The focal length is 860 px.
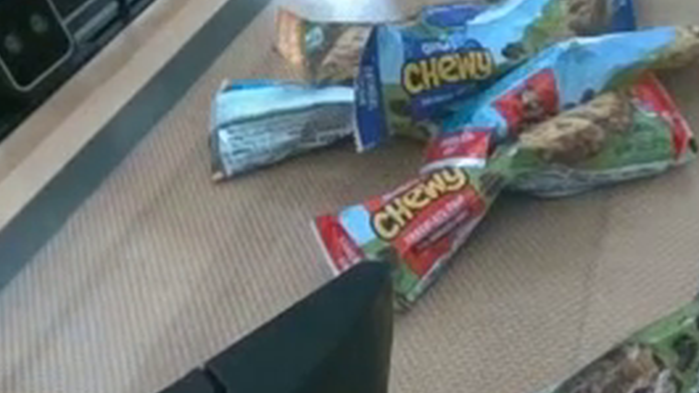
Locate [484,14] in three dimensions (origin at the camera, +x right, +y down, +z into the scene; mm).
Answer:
(50, -68, 314)

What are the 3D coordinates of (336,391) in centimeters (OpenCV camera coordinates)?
(-0.1, 1.8, 8.2)

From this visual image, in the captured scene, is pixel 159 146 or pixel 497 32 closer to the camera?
pixel 497 32

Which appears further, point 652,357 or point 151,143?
point 151,143

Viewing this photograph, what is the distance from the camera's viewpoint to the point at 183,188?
35.1 cm

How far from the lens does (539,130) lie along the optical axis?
0.905 feet

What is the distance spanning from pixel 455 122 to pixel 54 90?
0.226 m

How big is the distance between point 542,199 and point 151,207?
15.1 cm

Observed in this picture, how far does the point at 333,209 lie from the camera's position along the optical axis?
1.045 ft

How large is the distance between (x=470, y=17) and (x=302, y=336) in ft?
0.811

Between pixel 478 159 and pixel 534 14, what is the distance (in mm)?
72

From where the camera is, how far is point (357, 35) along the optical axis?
337 mm

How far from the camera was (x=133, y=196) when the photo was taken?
354 mm

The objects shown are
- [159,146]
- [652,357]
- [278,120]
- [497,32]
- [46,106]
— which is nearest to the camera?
[652,357]

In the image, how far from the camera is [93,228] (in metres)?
0.345

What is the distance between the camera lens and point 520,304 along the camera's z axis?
0.859 feet

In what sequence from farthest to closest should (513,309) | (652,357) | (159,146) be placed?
(159,146) > (513,309) > (652,357)

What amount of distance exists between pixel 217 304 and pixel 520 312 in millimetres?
102

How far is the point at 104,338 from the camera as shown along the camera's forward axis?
29.6 centimetres

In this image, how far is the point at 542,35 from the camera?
308mm

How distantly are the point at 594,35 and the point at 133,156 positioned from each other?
0.197 m

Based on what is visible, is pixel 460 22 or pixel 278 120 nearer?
pixel 460 22

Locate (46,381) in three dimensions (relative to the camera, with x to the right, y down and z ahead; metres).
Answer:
(-0.093, 0.057, 0.288)
